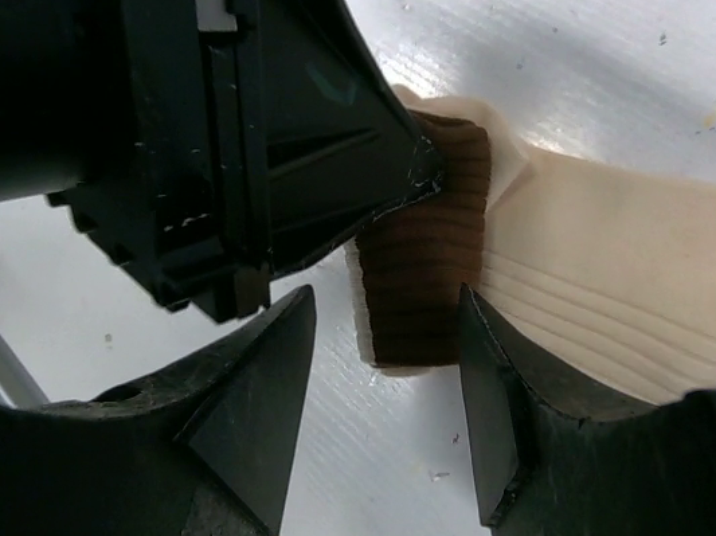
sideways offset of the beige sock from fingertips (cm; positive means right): 9
